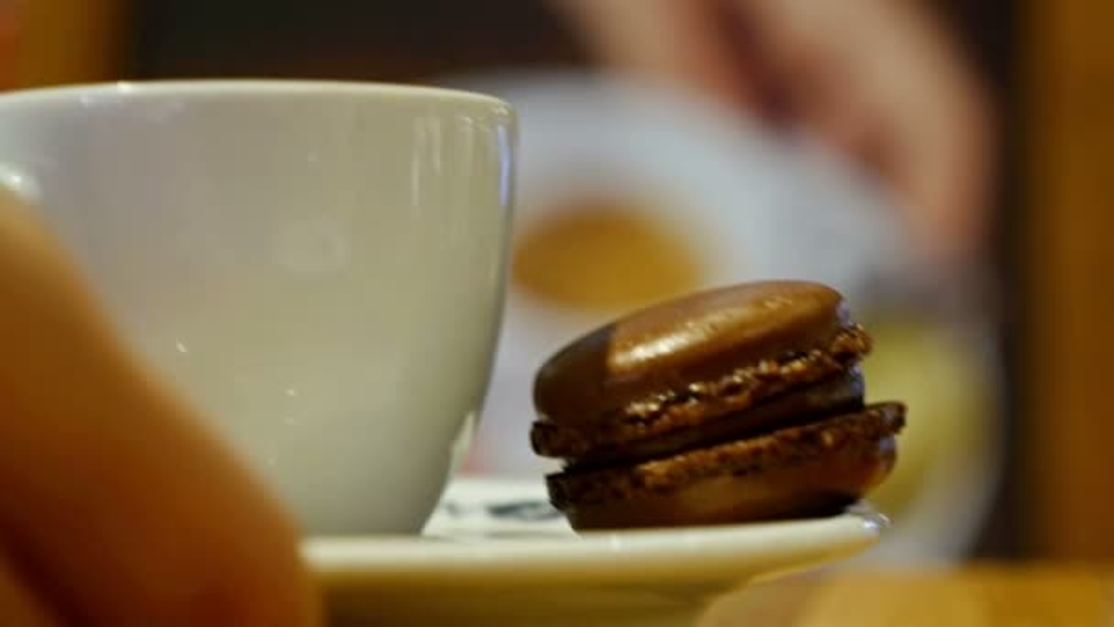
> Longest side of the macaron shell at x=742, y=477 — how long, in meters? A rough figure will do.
Approximately 0.04 meters.
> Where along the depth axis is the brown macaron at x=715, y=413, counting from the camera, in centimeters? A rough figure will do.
Close to 27 centimeters.
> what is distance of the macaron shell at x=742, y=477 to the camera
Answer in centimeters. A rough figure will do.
It's roughly 27 centimeters from the lens.
